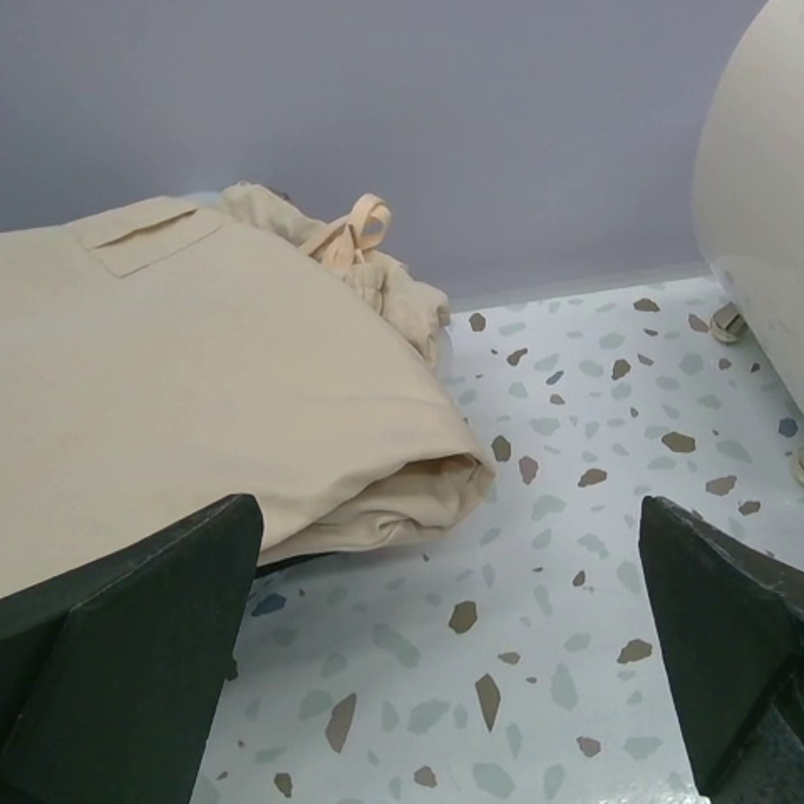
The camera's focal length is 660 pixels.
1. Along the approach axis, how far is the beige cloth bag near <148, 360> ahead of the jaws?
approximately 0.126 meters
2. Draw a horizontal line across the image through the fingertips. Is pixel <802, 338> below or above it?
above
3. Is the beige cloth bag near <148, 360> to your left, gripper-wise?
yep
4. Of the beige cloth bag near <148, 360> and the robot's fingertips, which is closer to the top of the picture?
the beige cloth bag near <148, 360>
